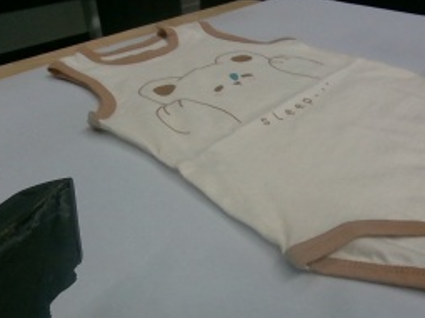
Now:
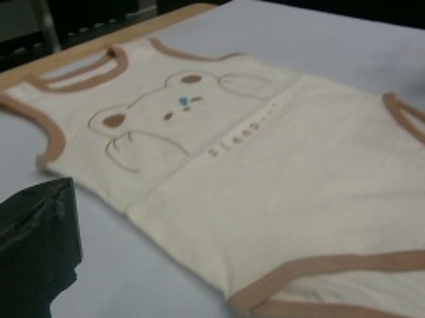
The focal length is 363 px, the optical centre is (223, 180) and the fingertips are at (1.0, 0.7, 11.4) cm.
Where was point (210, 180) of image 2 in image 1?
[263, 145]
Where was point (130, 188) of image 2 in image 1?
[181, 146]
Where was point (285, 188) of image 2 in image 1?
[343, 157]
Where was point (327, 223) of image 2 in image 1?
[389, 191]
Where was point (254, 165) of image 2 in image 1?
[308, 134]
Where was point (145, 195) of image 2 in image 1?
[197, 154]
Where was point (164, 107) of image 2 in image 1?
[214, 80]
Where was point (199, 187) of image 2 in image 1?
[251, 150]
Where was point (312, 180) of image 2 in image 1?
[371, 151]
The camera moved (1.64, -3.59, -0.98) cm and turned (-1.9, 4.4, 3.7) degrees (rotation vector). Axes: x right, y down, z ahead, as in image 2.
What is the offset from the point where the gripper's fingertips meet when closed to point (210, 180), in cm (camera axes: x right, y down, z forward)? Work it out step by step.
Match in image 1: (263, 145)
Lens distortion: small
With the camera's turn undone = (263, 145) rotated by (1.9, -4.4, -3.7) degrees = (232, 131)
Parallax in y = 131 - 180 = -49 px
Pixels from centre = 131 - 180 = -49 px
Depth = (focal length · move down - pixels from centre · move ahead) / parallax = (363 · (-3.59) - (-49) · (-0.98)) / (-49) = (-1303.17 - 48.02) / (-49) = -1351.19 / (-49) = 27.6 cm
Right of the camera = (x - centre x) · depth / focal length = (210 - 223) · 27.6 / 363 = -1.0 cm
Down from the camera = (y - centre y) · depth / focal length = (180 - 180) · 27.6 / 363 = 0.0 cm
Offset = (right, down, depth) - fingertips = (-1.0, 0.0, 27.6) - (1.0, 0.7, 11.4) = (-2.0, -0.7, 16.2) cm
Between the fingers? no
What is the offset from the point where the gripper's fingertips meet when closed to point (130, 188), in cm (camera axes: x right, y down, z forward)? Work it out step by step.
Match in image 1: (181, 146)
Lens distortion: small
With the camera's turn undone = (181, 146) rotated by (1.9, -4.4, -3.7) degrees = (150, 137)
Parallax in y = 137 - 188 = -51 px
Pixels from centre = 137 - 180 = -43 px
Depth = (focal length · move down - pixels from centre · move ahead) / parallax = (363 · (-3.59) - (-43) · (-0.98)) / (-51) = (-1303.17 - 42.14) / (-51) = -1345.31 / (-51) = 26.4 cm
Right of the camera = (x - centre x) · depth / focal length = (130 - 223) · 26.4 / 363 = -6.8 cm
Down from the camera = (y - centre y) · depth / focal length = (188 - 180) · 26.4 / 363 = 0.6 cm
Offset = (right, down, depth) - fingertips = (-6.8, 0.6, 26.4) - (1.0, 0.7, 11.4) = (-7.8, -0.1, 15.0) cm
Between the fingers? no
